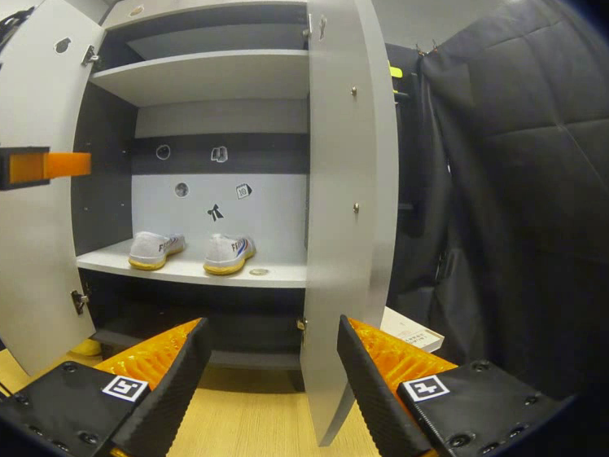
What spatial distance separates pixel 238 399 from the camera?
1.367 feet

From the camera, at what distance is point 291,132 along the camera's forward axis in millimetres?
633

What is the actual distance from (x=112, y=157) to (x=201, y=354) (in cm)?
61.2

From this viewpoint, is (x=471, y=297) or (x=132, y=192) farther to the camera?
(x=471, y=297)

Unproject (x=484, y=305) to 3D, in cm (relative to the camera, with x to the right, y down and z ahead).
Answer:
(65.9, 32.5, 74.3)

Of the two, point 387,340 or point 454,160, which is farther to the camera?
point 454,160

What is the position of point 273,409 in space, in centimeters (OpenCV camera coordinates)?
(-4.8, 41.3, 40.0)

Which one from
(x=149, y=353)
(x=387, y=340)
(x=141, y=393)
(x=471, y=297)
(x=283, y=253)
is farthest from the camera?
(x=471, y=297)

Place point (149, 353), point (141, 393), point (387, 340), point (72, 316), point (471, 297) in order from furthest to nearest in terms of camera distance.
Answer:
point (471, 297) > point (72, 316) > point (387, 340) > point (149, 353) > point (141, 393)

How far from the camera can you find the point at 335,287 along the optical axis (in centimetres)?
23.3

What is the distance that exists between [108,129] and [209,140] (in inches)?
10.67

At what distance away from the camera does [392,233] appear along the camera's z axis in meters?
0.146

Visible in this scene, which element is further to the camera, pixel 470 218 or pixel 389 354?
pixel 470 218

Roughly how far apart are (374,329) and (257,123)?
2.076ft

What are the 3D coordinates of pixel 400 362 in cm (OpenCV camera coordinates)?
(4.3, 6.7, 9.5)

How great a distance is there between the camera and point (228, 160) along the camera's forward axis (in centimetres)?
62.7

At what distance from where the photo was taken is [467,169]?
0.806 m

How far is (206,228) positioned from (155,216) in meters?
0.152

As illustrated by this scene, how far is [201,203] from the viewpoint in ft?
2.091

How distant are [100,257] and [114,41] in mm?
578

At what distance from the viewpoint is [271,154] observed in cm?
63.8

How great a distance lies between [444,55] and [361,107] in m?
1.099

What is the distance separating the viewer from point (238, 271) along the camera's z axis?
1.445 feet
